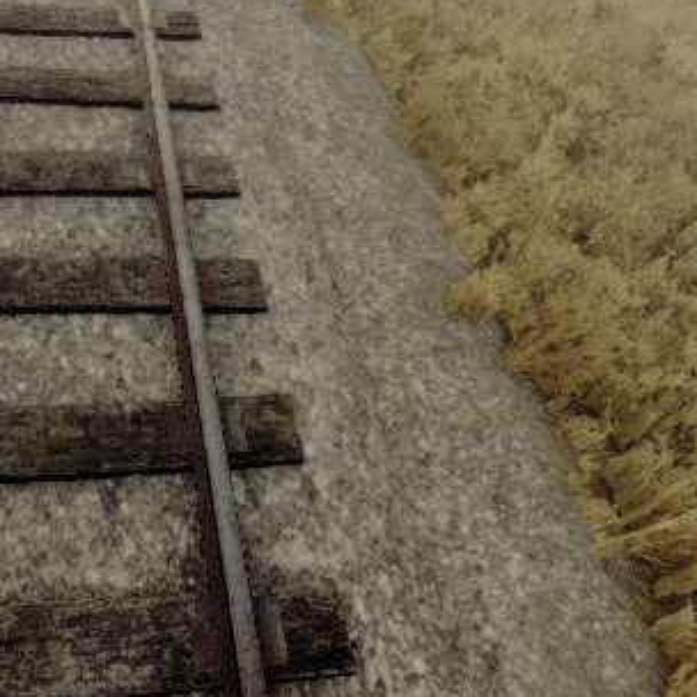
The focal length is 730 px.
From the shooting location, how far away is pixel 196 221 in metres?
4.58

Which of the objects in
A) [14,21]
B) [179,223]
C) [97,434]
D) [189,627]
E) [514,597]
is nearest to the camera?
[189,627]

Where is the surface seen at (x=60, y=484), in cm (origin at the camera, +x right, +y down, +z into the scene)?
(-135, 64, 323)

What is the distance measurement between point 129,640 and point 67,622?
26 cm

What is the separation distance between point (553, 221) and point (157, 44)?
133 inches

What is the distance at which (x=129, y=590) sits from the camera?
3.04 m

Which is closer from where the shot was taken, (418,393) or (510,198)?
(418,393)

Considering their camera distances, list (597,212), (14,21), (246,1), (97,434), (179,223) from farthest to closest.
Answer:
(246,1) > (597,212) > (14,21) > (179,223) > (97,434)

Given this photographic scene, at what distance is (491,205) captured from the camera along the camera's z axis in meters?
6.30

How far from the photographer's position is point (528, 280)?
553cm

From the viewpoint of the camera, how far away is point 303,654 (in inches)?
121

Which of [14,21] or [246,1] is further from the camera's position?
[246,1]

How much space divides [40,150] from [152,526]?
9.16ft

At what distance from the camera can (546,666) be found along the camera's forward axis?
3.60 metres

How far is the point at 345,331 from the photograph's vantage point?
4.49 metres

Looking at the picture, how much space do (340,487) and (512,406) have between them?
1.36 metres

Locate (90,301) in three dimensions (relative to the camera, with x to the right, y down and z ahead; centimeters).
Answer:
(-144, -26, 387)

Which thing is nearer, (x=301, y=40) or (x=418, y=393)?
(x=418, y=393)

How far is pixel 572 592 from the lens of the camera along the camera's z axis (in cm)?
388

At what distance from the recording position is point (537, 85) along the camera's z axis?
25.9ft

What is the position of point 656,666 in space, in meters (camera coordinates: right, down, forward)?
(1.43, 1.54, 3.96)

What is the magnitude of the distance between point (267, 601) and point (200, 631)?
1.04ft

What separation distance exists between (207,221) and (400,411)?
169cm
